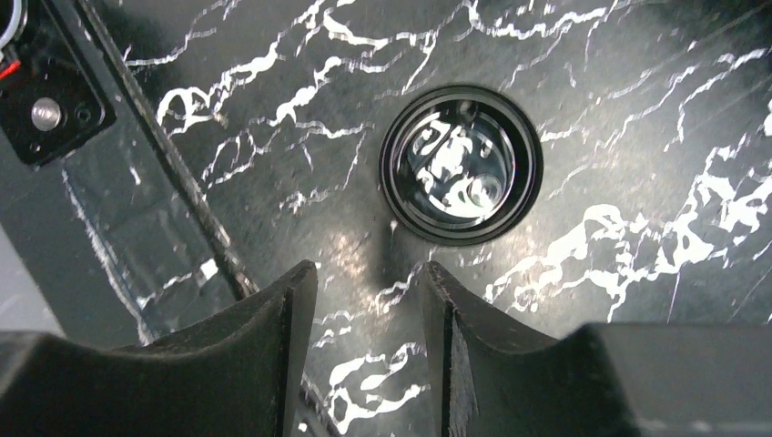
[request] Quick check: width of the black lid at pixel (x=462, y=164)? No need to be exact.
[reply] 9 centimetres.
[request] distance from camera to the black lid at pixel (x=462, y=164)? No need to be exact.
[reply] 24 centimetres.
